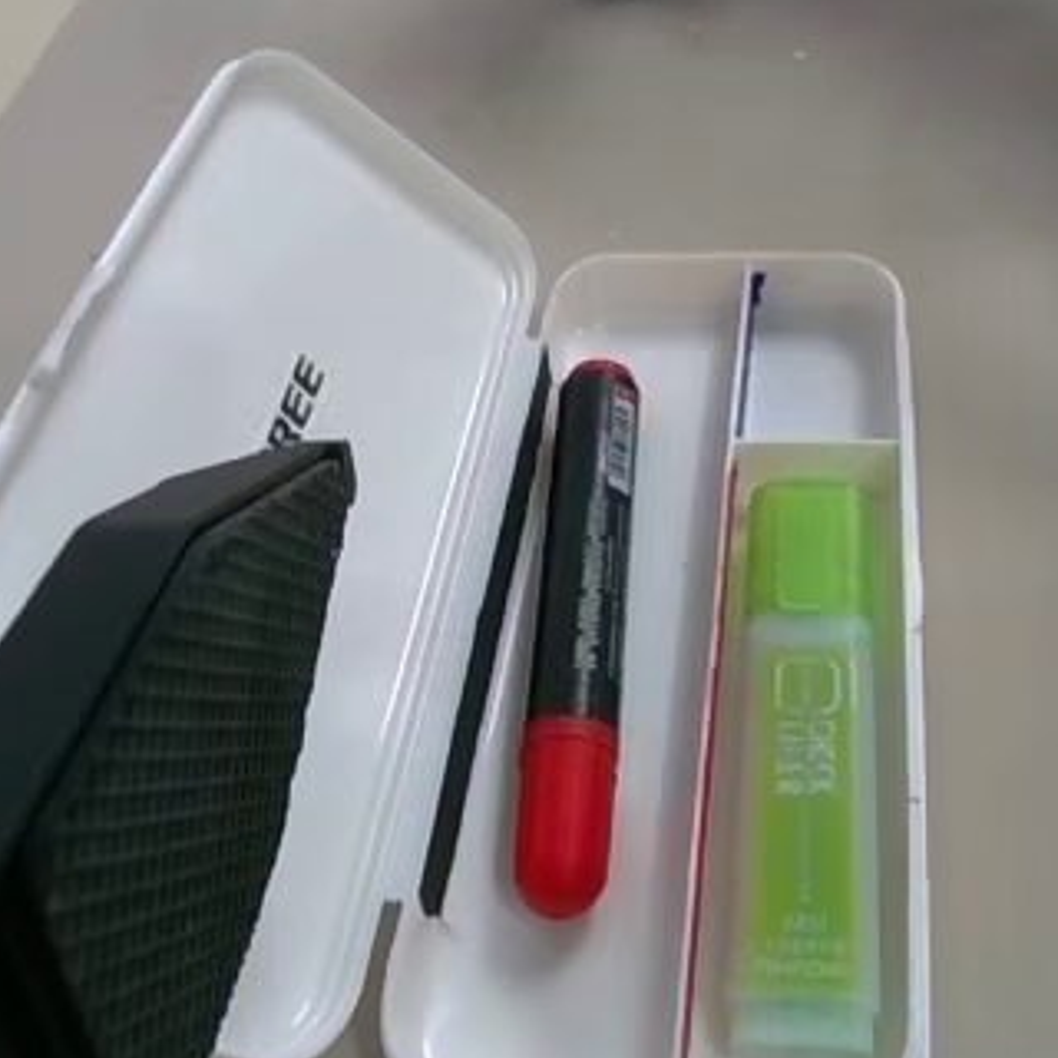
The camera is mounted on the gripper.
Query: If the picture were gradually cropped from its left side, which of the green marker @ [808, 801] or the red marker @ [573, 639] would survive longer?
Result: The green marker.
Query: If this photo were mirrored by mistake, on which side of the red marker @ [573, 639] would the green marker @ [808, 801] appear, right or left?
Result: Left.
Query: Scanning the photo from top to bottom, which of the green marker @ [808, 801] or the red marker @ [573, 639] would you reach first?
Result: The red marker.
